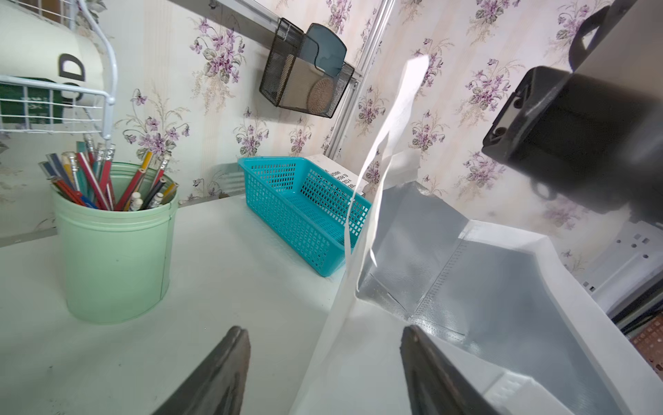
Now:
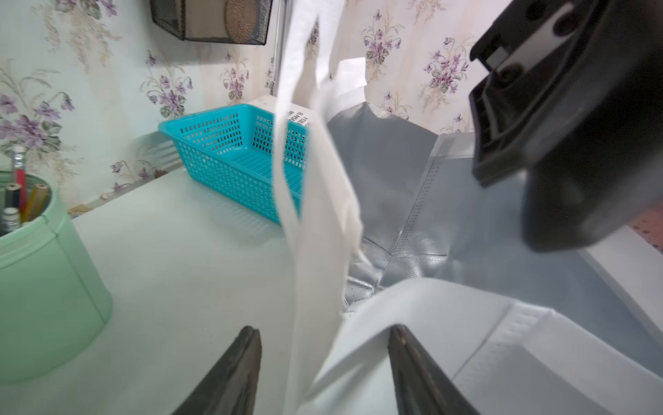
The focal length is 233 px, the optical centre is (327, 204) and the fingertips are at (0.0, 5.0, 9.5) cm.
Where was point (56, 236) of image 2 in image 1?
[169, 219]
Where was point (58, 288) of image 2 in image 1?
[152, 258]
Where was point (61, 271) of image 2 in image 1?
[159, 247]
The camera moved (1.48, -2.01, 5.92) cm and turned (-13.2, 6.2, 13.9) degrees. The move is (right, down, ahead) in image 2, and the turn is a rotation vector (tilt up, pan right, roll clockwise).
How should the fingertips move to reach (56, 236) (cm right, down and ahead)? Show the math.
Match in image 1: (169, 219)
Lens distortion: small
Without the rotation = (169, 219) rotated by (13.2, -6.2, -13.9) degrees = (133, 208)
Parallax in x = 133 − 56 = 77 px
Pixels from centre = 133 − 327 = -194 px
Depth = (focal length × move right − pixels from centre × move ahead) / parallax = (233 × 1.48 − (-194) × 5.92) / 77 = (344.84 − (-1148.48)) / 77 = 1493.32 / 77 = 19.4 cm
Right of the camera ≈ -22.7 cm
Down from the camera ≈ 2.5 cm
From the fingertips = (right, down, depth) − fingertips = (-22.7, 2.5, 19.4) − (0.0, 5.0, 9.5) = (-22.7, -2.5, 9.9) cm
Between the fingers? no
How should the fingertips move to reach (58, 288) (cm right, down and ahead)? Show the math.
Match in image 1: (152, 258)
Lens distortion: small
Without the rotation = (152, 258) rotated by (13.2, -6.2, -13.9) degrees = (132, 251)
Parallax in x = 132 − 58 = 74 px
Pixels from centre = 132 − 327 = -195 px
Depth = (focal length × move right − pixels from centre × move ahead) / parallax = (233 × 1.48 − (-195) × 5.92) / 74 = (344.84 − (-1154.4)) / 74 = 1499.24 / 74 = 20.3 cm
Right of the camera ≈ -23.6 cm
Down from the camera ≈ 6.9 cm
From the fingertips = (right, down, depth) − fingertips = (-23.6, 6.9, 20.3) − (0.0, 5.0, 9.5) = (-23.6, 1.9, 10.8) cm
Between the fingers? no
